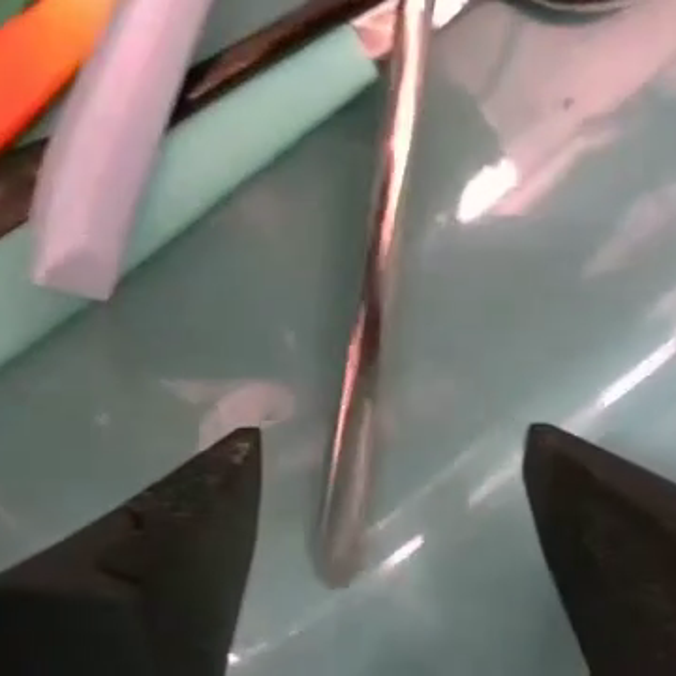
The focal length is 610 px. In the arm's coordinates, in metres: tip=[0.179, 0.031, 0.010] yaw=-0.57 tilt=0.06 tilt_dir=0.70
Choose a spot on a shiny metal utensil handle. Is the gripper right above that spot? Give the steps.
Shiny metal utensil handle: pixel (372, 320)
Where the gripper would land: (383, 395)
Error right in the picture ~ -0.003 m
Error up in the picture ~ 0.017 m
Picture right, in the arm's axes = (cos(yaw), sin(yaw)) = (cos(-0.57), sin(-0.57)) = (0.842, -0.540)
Picture up, in the arm's axes = (-sin(yaw), cos(yaw)) = (0.540, 0.842)
Move = error right * picture right + error up * picture up = -0.003 * (0.842, -0.540) + 0.017 * (0.540, 0.842) = (0.007, 0.016) m
Target = tip + move = (0.179, 0.031) + (0.007, 0.016) = (0.186, 0.047) m
Length of the move = sqrt(0.007**2 + 0.016**2) = 0.017 m
Lined up (within 0.02 m)? 0.017 < 0.02, so yes
